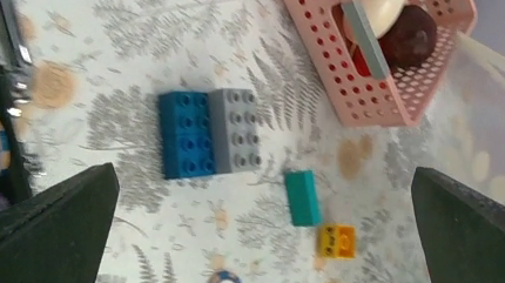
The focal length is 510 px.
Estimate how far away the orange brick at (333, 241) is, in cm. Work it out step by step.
True size ~ 3.8 cm
Edge pixels: (318, 241), (356, 241)
Apparent size = 356 - 318 = 38 px
Depth = focal length * true size / apparent size = 510 * 3.8 / 38 = 51.0 cm
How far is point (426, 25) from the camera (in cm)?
58.8
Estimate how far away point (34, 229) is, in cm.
9.7
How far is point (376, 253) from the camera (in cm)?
56.8
